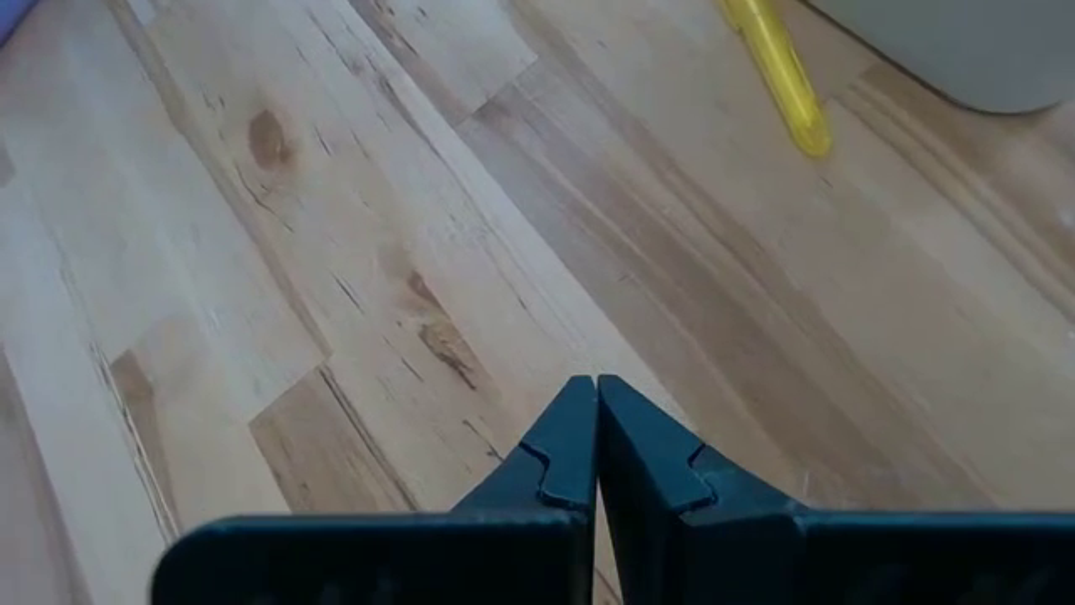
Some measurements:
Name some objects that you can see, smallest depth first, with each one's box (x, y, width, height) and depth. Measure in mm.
gray plastic container: [808, 0, 267, 113], 159 mm
yellow highlighter: [717, 0, 114, 158], 184 mm

